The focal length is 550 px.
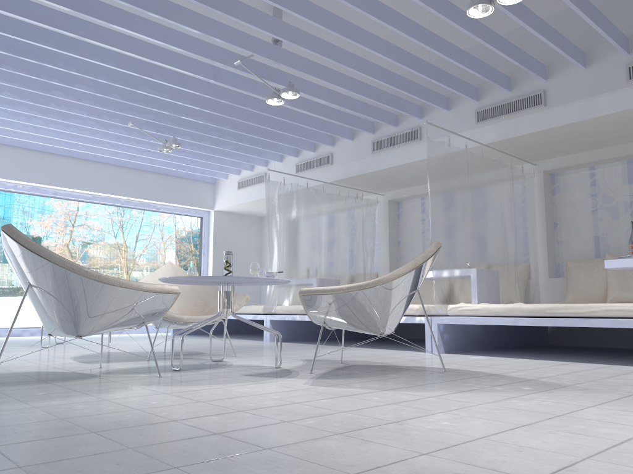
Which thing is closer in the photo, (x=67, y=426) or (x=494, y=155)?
(x=67, y=426)

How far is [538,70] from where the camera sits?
16.2 ft

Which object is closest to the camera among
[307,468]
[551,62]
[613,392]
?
[307,468]

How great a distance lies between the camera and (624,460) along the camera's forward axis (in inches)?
50.0

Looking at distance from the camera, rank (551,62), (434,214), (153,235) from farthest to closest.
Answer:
(153,235) > (551,62) > (434,214)

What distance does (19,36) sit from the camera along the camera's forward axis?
169 inches

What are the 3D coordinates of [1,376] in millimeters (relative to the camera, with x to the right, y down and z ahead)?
(-1619, 720, 2817)

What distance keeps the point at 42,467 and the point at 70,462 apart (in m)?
0.06

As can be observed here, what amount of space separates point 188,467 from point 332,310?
6.09ft

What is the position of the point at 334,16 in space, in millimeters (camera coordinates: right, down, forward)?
(135, -1686, 4195)

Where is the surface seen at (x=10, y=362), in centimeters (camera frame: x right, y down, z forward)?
(-200, 82, 359)

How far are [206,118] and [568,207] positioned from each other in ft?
13.6

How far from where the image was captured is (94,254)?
9.46 m

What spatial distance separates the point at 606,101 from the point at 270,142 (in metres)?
4.05

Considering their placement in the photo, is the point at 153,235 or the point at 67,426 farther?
the point at 153,235

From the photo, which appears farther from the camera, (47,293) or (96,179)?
(96,179)

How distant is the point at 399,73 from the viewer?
20.8 feet

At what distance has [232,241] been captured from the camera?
9.27m

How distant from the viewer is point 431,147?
187 inches

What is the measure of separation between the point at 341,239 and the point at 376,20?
3419 millimetres

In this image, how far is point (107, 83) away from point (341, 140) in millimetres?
2863

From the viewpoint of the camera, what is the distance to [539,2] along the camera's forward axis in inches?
192

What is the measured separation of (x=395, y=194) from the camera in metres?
7.55
